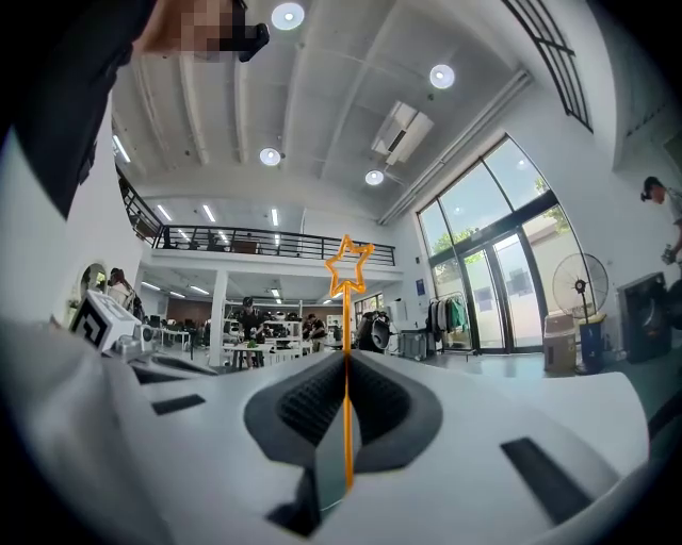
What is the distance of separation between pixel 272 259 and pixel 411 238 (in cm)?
434.1

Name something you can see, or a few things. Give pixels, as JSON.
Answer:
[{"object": "orange star stick", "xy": [346, 318]}]

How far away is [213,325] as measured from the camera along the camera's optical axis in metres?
3.239

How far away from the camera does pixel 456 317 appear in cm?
313.0

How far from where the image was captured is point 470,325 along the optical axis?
3248 millimetres

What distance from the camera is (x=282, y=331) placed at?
3839 mm

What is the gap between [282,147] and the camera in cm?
418.8

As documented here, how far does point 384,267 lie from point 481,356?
3.636 metres

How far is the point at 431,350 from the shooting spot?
3.885 metres

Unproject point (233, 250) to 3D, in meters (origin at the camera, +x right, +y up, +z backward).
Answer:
(-3.215, 0.584, -4.147)

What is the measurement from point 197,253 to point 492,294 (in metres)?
7.485

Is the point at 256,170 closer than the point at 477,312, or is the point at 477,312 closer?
the point at 477,312

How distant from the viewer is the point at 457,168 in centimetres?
334.2

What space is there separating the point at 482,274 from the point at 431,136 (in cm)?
392.3

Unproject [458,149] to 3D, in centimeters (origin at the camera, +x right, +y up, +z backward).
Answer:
(289.6, 307.8, -299.9)

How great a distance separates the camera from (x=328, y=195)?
18.314 ft
